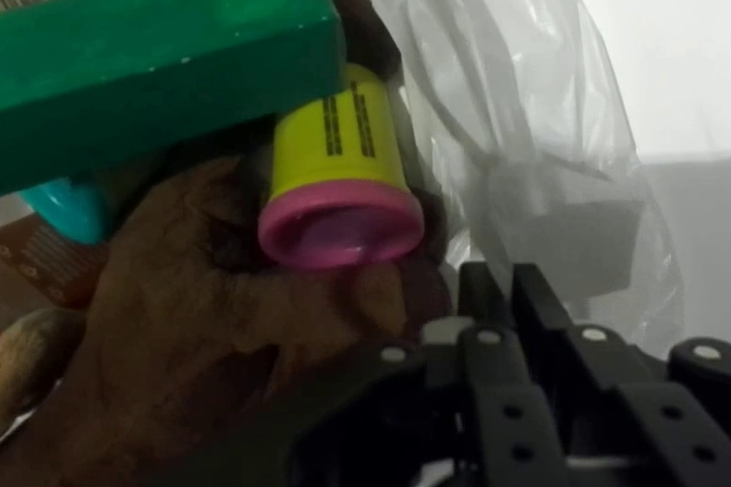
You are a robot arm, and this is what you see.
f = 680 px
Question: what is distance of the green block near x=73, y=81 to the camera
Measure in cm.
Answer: That's 17.0 centimeters.

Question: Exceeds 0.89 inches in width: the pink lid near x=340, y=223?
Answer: yes

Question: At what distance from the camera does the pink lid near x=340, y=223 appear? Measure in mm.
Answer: The depth is 204 millimeters.

